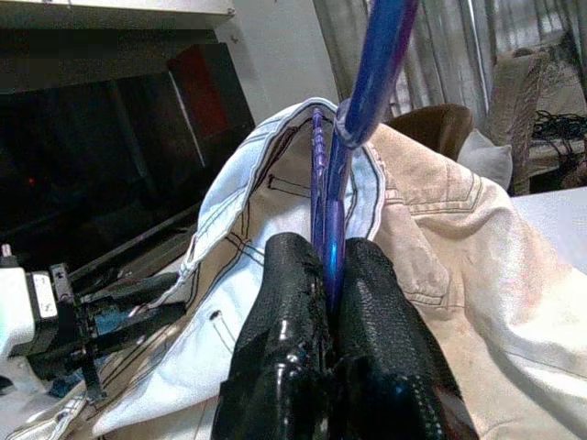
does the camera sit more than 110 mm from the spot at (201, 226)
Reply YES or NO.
YES

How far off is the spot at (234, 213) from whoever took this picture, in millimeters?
216 mm

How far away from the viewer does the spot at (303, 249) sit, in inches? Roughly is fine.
3 in

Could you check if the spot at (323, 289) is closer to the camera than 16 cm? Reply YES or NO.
YES

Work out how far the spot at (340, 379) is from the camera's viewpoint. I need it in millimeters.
62 mm

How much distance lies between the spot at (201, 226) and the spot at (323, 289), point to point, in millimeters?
186 mm

